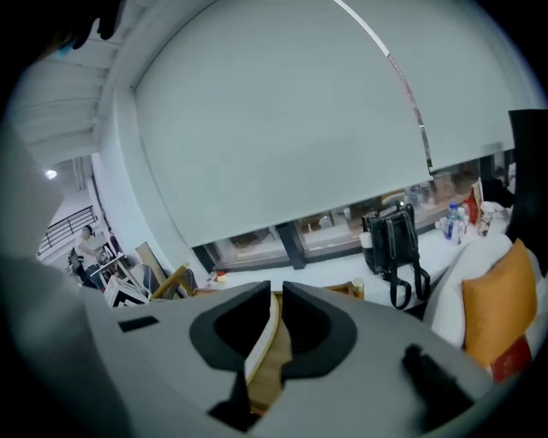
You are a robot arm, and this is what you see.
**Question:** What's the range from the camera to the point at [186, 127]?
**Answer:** I'd estimate 60.5 centimeters.

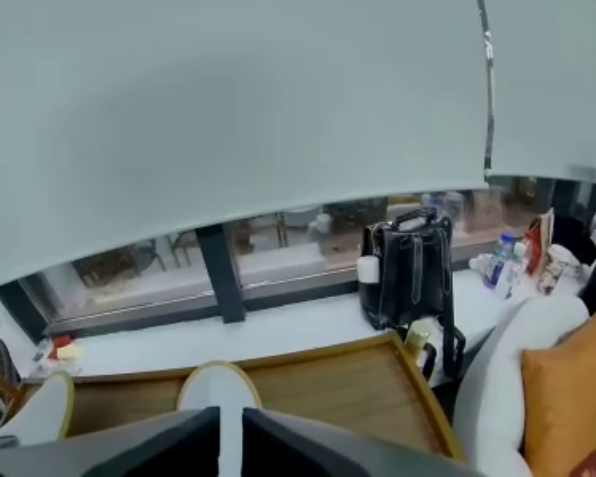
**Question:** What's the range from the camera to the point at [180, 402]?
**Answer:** I'd estimate 22.2 centimeters.

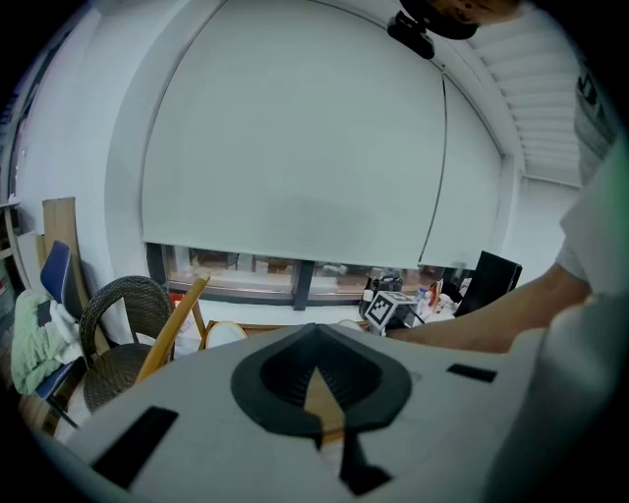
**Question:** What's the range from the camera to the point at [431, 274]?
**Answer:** I'd estimate 150.9 centimeters.

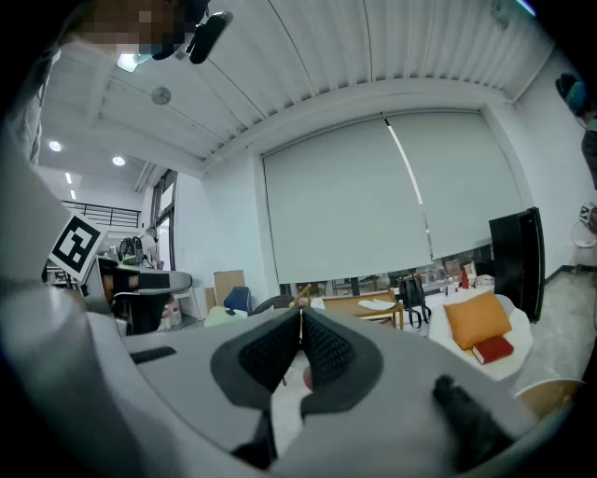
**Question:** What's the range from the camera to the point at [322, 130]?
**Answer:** I'd estimate 159.3 centimeters.

